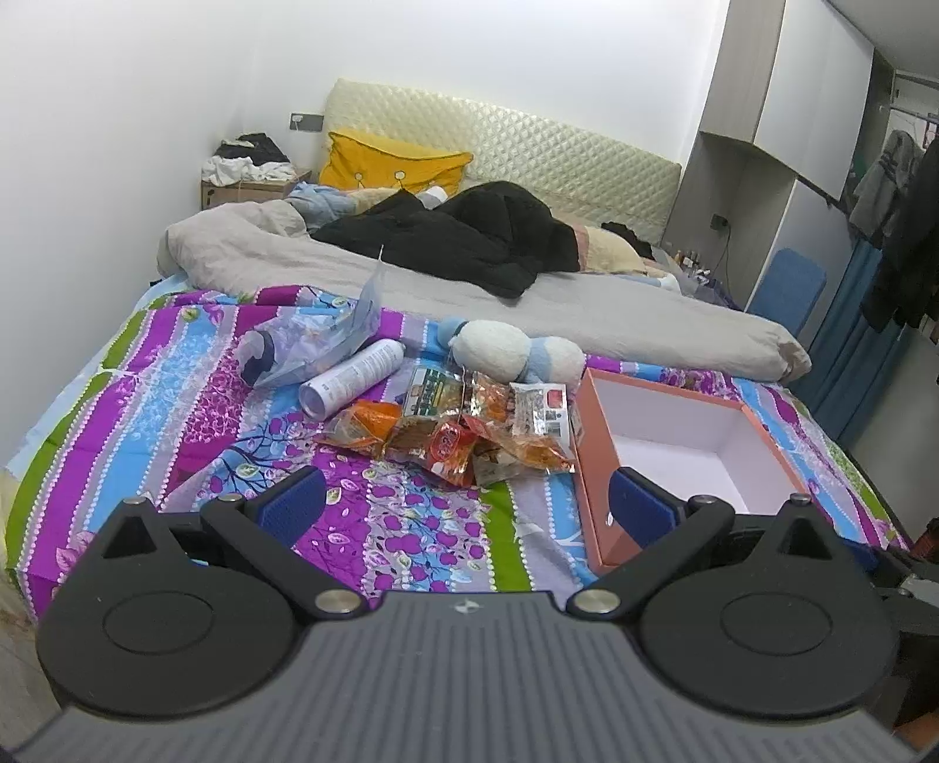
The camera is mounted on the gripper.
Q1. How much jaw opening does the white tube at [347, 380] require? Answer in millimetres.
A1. It's about 55mm across.

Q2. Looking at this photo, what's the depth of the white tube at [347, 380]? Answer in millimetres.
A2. Somewhere near 623mm.

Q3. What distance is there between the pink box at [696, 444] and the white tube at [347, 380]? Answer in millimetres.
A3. I'd say 620mm.

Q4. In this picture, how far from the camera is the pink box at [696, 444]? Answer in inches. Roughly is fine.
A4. I'd estimate 29in.

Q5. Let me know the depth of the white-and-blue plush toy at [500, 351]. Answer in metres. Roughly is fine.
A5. That's 0.71m.

